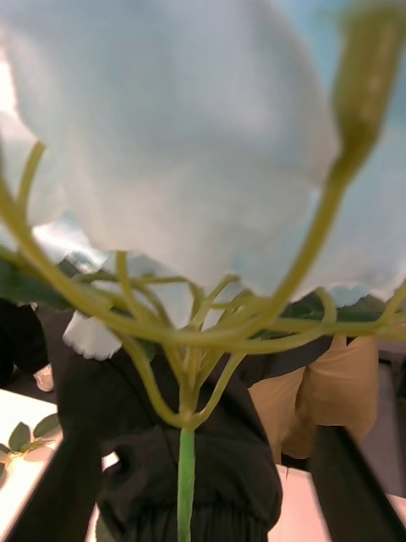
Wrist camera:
**Work out how far the point at (47,434) is from the camera's viewpoint. Roughly is fine. Tell me briefly.**
53 cm or so.

**Work out how far the point at (299,492) is from the camera's viewpoint. Roughly is fine. Tell me briefly.**
43 cm or so.

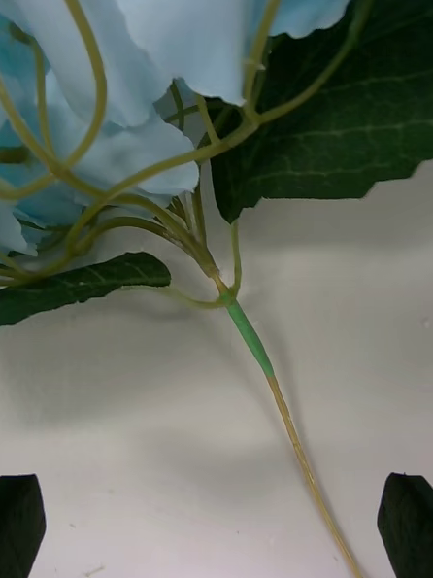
**Work out how far the point at (115,553) is from the camera's viewpoint. Roughly is fine. Tell me briefly.**
17 cm or so.

**Work out how far the point at (71,543) is from the camera's viewpoint. Roughly is fine. Tell me briefly.**
17 cm or so.

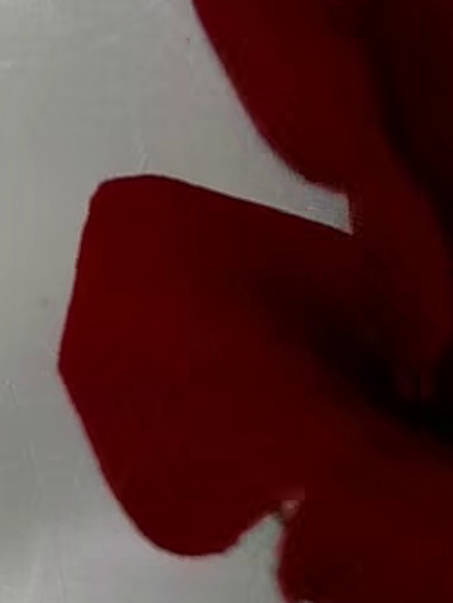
**Work out how far the point at (145,82) is from the camera's viewpoint. Roughly is fine. Tell me briefly.**
9 cm or so.

**Work out how far the point at (74,589) is from the camera's viewpoint. Roughly is fine. Tell me briefly.**
11 cm or so.

